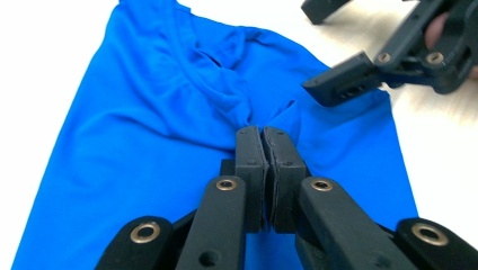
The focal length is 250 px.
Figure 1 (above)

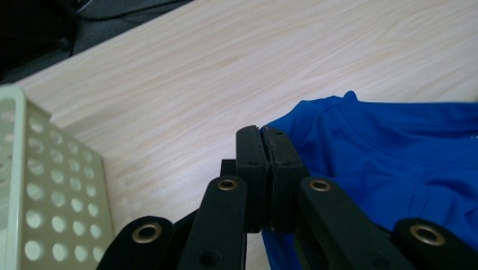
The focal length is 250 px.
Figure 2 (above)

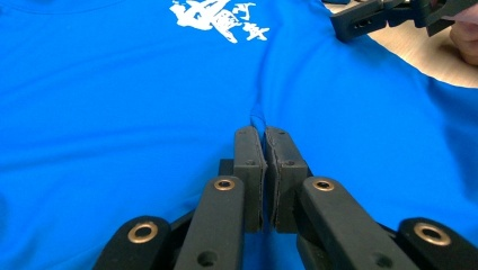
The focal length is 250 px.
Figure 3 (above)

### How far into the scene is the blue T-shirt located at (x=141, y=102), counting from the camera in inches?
I'd estimate 6.6 in.

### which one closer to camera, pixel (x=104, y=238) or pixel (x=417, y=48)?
It looks like pixel (x=104, y=238) is nearer.

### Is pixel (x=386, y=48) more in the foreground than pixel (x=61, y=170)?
no

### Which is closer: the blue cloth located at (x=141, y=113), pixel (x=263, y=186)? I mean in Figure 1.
Looks like pixel (x=263, y=186).

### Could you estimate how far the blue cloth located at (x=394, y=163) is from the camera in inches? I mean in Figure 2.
Depth: 6.6 in.

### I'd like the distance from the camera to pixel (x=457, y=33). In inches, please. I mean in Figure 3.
Looks like 7.7 in.

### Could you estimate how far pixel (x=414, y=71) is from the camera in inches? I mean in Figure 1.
4.7 in, roughly.

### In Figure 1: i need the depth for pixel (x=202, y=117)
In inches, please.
6.7 in.

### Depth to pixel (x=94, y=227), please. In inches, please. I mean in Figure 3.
I'd estimate 4.8 in.

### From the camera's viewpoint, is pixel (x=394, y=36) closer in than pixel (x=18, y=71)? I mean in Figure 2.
yes

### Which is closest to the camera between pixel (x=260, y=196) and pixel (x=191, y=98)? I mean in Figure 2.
Pixel (x=260, y=196), it seems.

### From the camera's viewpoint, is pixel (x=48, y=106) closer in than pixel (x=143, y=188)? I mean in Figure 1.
no

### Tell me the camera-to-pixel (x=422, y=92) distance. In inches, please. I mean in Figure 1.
Roughly 7.1 in.

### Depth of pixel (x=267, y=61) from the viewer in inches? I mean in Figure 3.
Somewhere near 7.7 in.

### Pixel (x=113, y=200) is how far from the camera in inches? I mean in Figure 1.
Roughly 5.7 in.

